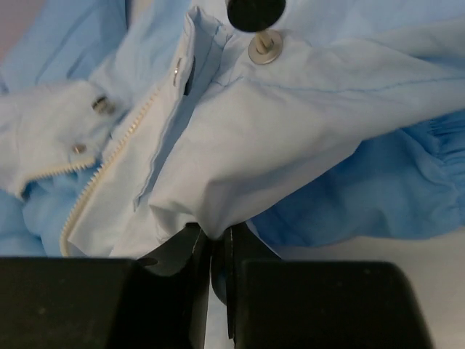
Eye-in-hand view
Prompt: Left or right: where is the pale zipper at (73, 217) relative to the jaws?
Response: left

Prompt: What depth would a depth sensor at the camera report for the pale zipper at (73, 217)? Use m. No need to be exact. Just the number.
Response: 0.19

